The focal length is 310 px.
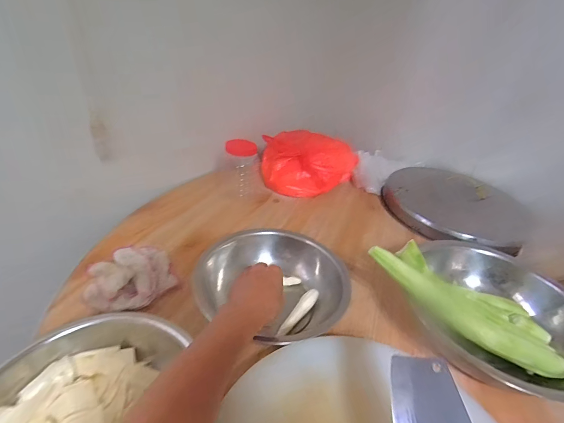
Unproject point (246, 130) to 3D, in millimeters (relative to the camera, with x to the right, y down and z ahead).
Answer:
(-141, -328, 1239)

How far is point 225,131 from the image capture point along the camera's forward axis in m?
1.21

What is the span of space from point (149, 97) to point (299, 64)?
55.3cm

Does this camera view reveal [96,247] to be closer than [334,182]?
Yes

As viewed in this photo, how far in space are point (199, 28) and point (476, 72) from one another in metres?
0.84

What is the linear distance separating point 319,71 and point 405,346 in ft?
2.96

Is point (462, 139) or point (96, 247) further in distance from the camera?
point (462, 139)

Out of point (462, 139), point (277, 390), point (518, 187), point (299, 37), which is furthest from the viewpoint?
point (299, 37)

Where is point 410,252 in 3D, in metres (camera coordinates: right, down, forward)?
(0.231, 0.074, 0.554)

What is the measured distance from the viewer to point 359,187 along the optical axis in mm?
1069

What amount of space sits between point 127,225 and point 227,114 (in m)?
0.63

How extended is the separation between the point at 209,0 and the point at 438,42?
0.70 m

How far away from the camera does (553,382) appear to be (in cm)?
50.8

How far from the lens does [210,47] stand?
3.481ft

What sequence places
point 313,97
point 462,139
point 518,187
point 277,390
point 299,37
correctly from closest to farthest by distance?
point 277,390 → point 518,187 → point 462,139 → point 299,37 → point 313,97

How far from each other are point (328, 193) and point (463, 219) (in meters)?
0.47

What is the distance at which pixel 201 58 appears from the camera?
106.8 cm

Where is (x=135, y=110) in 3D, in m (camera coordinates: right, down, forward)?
(-0.351, -0.241, 0.735)

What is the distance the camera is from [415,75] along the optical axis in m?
0.93

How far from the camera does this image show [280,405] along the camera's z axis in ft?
1.32

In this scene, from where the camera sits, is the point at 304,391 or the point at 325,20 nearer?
the point at 304,391

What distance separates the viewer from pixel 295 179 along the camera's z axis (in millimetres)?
941

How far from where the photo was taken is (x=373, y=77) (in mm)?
1006
